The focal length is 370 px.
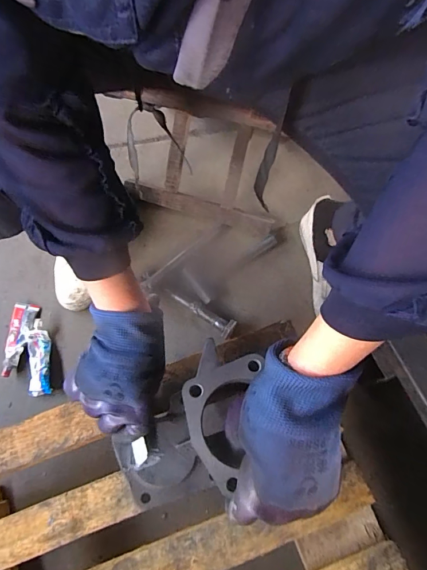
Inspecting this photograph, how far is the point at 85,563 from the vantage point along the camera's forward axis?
0.486 m

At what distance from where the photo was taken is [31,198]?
1.023 feet

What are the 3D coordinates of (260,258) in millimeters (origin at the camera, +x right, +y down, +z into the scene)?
(84, -48, 671)

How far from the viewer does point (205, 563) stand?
0.384 m

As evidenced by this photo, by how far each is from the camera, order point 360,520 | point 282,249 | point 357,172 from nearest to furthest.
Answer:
1. point 357,172
2. point 360,520
3. point 282,249

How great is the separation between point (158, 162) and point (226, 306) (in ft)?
1.156

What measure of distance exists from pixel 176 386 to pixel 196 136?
19.83 inches

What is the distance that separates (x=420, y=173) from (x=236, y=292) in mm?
442

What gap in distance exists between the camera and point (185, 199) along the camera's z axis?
2.253 ft

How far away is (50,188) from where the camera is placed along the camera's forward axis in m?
0.306

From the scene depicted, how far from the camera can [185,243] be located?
2.176 ft

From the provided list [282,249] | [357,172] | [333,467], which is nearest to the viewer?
[333,467]

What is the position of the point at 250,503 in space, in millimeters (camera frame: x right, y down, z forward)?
(28, 165, 274)

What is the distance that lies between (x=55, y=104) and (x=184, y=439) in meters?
0.340

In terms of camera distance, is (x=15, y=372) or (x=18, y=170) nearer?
(x=18, y=170)

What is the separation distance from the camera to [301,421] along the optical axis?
0.274 m

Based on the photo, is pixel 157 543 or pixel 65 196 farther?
pixel 157 543

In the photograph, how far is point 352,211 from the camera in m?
0.473

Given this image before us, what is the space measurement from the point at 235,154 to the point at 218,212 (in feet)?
0.346

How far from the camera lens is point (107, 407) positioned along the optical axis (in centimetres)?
36.0

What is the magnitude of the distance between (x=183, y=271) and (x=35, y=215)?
1.127 ft

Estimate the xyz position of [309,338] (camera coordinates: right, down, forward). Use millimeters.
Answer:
(70, 39, 270)

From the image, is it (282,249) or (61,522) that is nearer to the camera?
(61,522)
